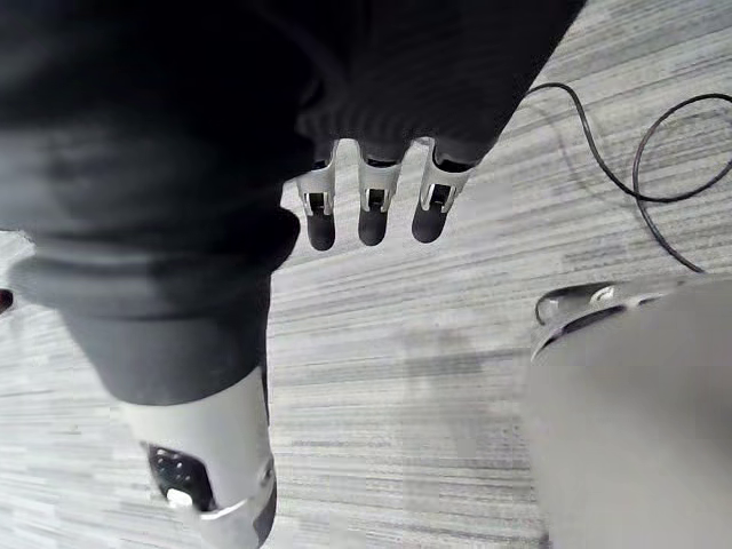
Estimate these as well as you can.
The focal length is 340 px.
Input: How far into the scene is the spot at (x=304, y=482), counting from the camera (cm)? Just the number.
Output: 68.2
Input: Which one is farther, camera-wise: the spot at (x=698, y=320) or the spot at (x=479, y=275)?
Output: spot at (x=479, y=275)
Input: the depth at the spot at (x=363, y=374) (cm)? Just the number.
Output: 63.9
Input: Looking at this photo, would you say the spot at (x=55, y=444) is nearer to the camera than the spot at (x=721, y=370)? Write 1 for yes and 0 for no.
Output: 0
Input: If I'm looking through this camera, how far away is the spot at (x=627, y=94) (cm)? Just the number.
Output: 48.3
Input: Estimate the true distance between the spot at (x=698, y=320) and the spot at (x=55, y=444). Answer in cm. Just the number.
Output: 183.3
